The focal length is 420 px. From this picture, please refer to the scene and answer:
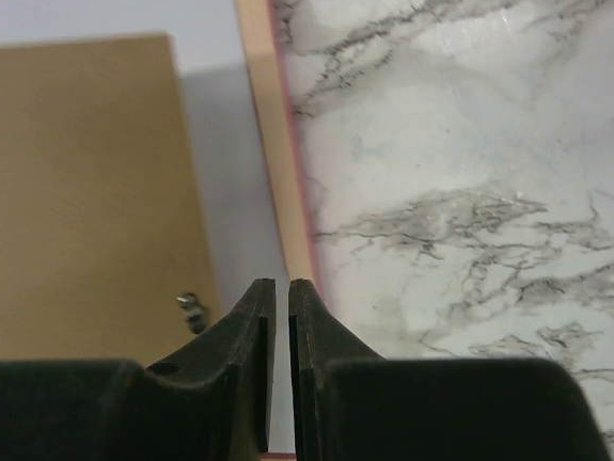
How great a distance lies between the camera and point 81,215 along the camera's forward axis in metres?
0.156

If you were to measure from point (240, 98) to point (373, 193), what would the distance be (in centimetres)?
9.4

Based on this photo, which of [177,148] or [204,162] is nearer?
[177,148]

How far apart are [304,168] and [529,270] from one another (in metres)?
0.146

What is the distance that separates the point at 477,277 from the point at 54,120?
0.756 feet

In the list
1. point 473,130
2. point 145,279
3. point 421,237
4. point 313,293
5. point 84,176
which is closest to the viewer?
point 313,293

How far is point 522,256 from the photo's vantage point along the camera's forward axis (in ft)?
0.805

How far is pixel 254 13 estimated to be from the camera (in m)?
0.210

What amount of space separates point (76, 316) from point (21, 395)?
0.158m

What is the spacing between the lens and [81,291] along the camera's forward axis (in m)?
0.167

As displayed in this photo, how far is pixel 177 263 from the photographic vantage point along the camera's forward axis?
0.175 metres

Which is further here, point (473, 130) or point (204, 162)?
point (204, 162)

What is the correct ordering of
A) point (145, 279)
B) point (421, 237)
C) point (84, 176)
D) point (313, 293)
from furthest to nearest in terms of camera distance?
point (421, 237) > point (145, 279) > point (84, 176) > point (313, 293)

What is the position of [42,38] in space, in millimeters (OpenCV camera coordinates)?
(-157, -114, 245)

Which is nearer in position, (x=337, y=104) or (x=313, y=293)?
(x=313, y=293)

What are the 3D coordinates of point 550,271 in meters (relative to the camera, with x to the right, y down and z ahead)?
(0.143, 0.024, 0.246)

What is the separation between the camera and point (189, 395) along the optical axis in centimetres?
4.2

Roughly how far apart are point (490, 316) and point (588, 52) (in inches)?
6.02

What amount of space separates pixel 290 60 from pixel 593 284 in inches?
8.52

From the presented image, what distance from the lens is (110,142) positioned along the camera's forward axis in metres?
0.150

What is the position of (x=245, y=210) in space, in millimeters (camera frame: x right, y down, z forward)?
(-39, -12, 262)

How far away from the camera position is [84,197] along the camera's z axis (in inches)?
6.09

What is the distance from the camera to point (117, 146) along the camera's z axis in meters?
0.151
